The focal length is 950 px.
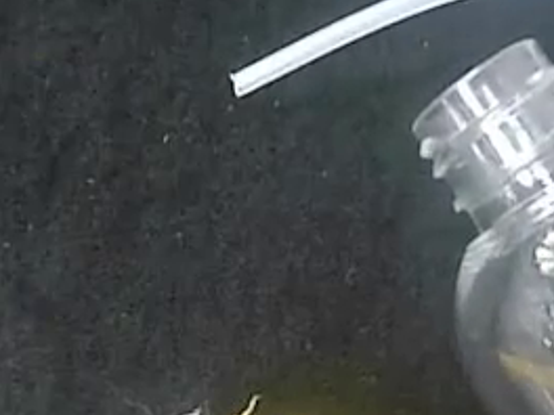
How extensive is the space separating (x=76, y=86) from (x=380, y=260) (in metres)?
0.052

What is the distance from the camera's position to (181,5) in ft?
0.488

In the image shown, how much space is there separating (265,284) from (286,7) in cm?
4.4

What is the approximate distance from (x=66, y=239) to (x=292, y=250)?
0.107 feet

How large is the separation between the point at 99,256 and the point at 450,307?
2.02 inches

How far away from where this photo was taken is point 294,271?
141 mm

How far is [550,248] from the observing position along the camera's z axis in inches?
4.78

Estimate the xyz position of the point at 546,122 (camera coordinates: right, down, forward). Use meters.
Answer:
(0.035, -0.011, 0.124)

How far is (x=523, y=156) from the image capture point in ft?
0.408

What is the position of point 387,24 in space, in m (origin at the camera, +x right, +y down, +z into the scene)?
(0.017, -0.028, 0.148)

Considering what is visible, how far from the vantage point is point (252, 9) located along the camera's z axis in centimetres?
15.2

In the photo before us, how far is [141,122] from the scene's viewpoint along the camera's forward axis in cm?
14.4

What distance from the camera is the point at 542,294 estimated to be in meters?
0.117

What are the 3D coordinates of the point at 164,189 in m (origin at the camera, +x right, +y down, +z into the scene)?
(-0.016, -0.003, 0.142)

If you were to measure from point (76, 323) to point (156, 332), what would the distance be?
0.43 inches

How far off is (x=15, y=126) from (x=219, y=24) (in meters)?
0.034

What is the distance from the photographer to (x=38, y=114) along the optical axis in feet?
0.474

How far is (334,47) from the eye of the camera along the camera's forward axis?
0.149m
